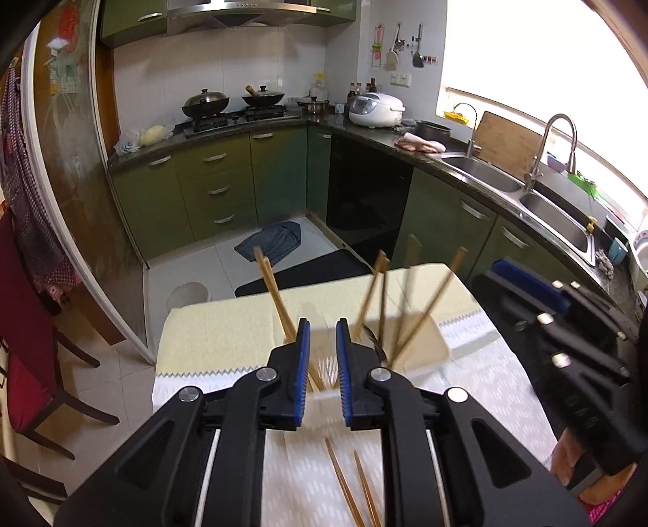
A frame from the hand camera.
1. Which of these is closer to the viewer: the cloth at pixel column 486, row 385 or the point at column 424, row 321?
The closer one is the point at column 424, row 321.
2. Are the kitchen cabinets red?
No, they're green.
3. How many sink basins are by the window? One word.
Two
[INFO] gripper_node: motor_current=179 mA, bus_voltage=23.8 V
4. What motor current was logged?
The logged motor current was 179 mA.
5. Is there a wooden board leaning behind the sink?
Yes, there is.
